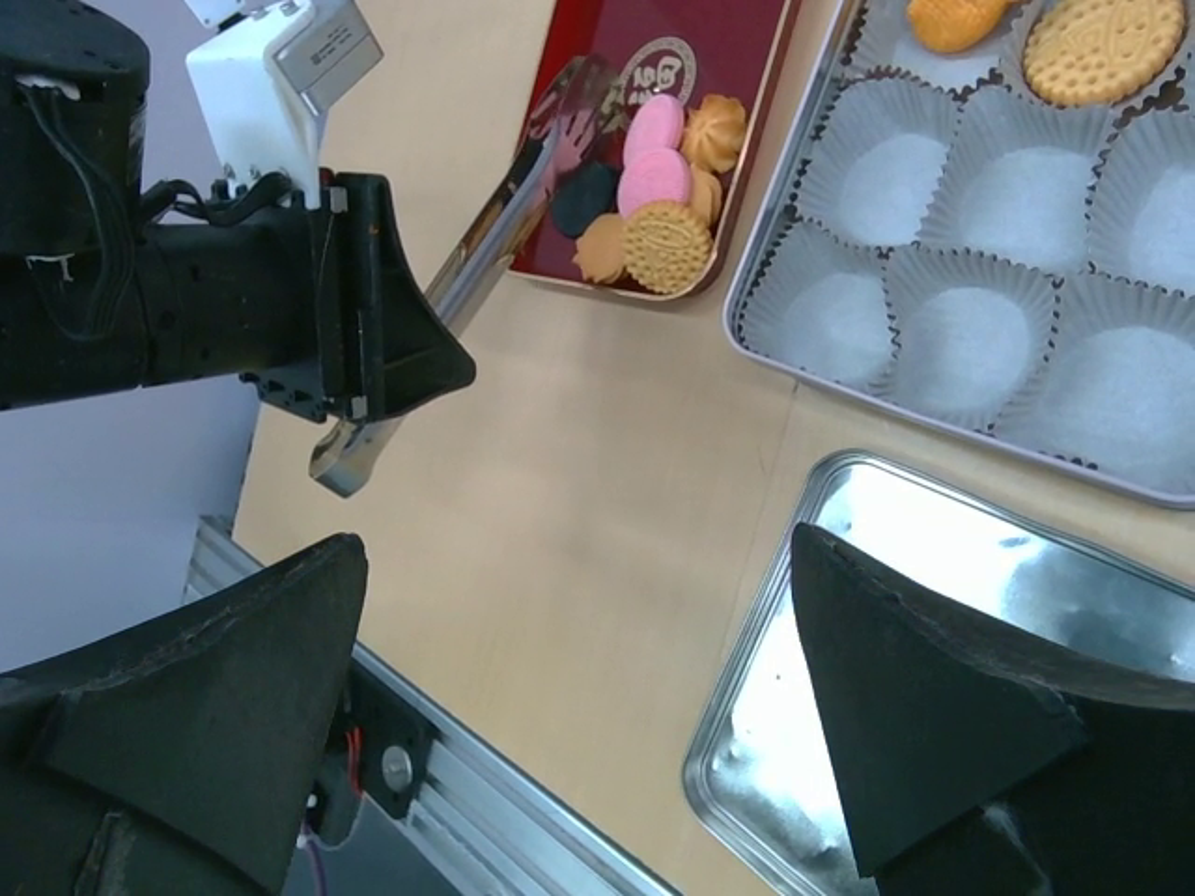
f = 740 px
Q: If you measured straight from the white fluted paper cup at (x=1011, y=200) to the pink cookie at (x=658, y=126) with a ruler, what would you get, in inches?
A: Approximately 7.0 inches.
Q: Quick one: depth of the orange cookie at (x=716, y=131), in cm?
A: I'd estimate 36.7 centimetres.
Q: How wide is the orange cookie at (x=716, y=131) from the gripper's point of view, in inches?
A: 1.2 inches wide.
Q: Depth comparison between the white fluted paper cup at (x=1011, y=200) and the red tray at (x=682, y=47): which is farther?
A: The red tray is farther.
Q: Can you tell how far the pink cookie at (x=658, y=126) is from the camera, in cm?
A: It's roughly 38.1 centimetres from the lens.
